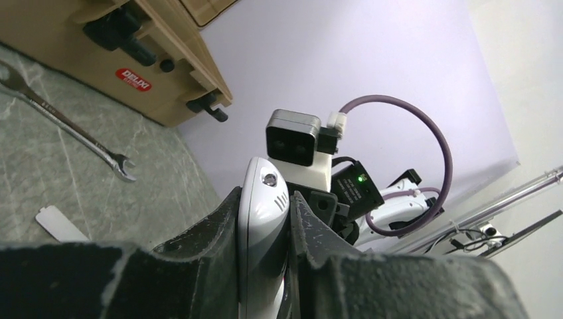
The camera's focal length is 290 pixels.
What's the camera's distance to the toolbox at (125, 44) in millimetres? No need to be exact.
347

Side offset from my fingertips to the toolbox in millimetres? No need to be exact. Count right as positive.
-186

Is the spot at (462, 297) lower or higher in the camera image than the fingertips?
lower

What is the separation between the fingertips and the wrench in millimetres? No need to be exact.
369

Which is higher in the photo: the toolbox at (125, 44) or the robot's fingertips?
the toolbox at (125, 44)

